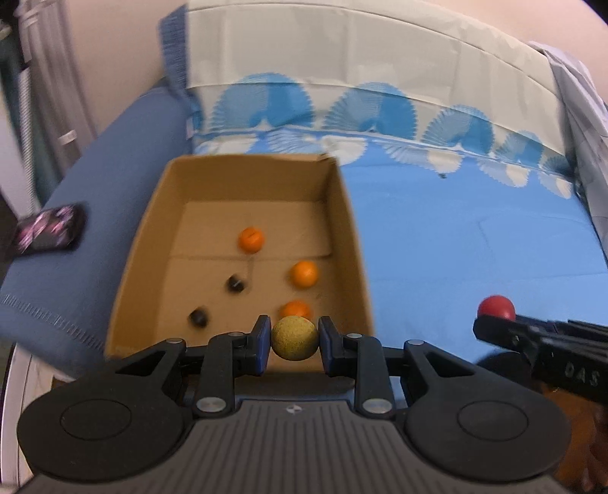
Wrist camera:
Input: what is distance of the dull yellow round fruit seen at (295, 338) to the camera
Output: 0.13 metres
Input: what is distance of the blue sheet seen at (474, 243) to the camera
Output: 0.51 metres
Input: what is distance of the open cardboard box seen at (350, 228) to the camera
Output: 0.37 metres
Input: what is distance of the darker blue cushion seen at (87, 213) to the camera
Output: 0.32 metres
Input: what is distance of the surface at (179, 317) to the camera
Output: 0.37 metres
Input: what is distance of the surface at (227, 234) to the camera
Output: 0.47 metres
